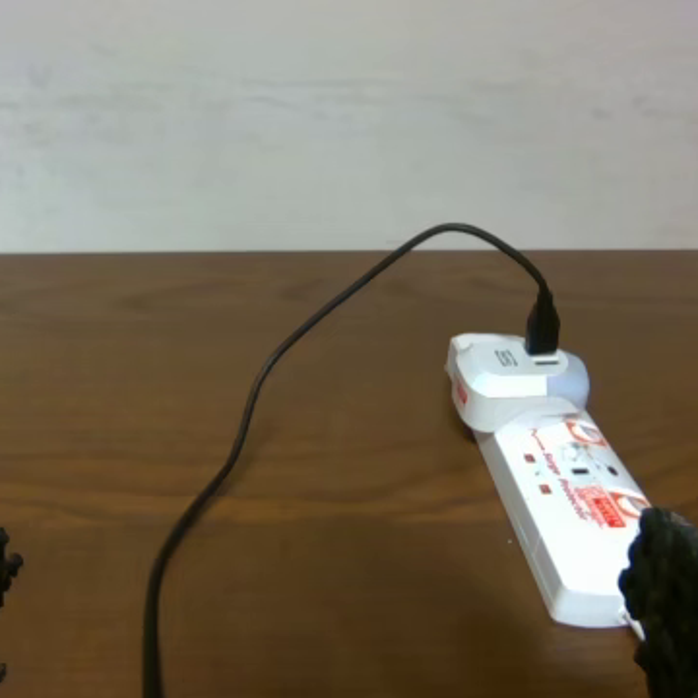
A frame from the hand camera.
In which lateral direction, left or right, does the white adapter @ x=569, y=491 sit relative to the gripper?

With the gripper as reference, the white adapter @ x=569, y=491 sits to the right.

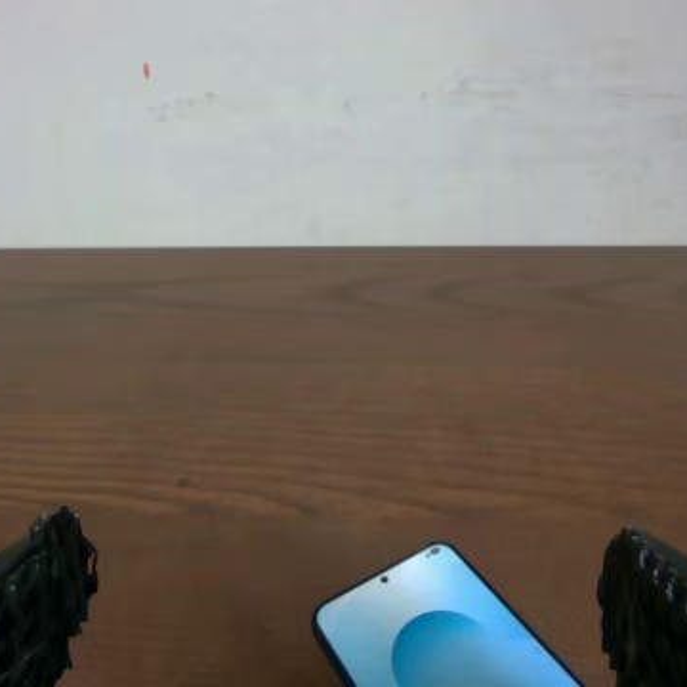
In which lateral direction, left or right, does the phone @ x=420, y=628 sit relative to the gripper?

With the gripper as reference, the phone @ x=420, y=628 sits to the right.

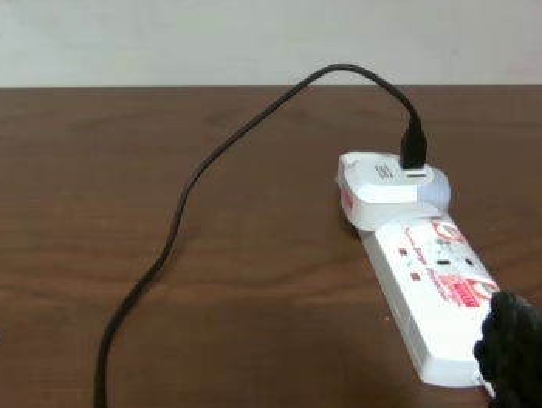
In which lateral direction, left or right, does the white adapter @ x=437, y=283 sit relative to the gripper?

With the gripper as reference, the white adapter @ x=437, y=283 sits to the right.

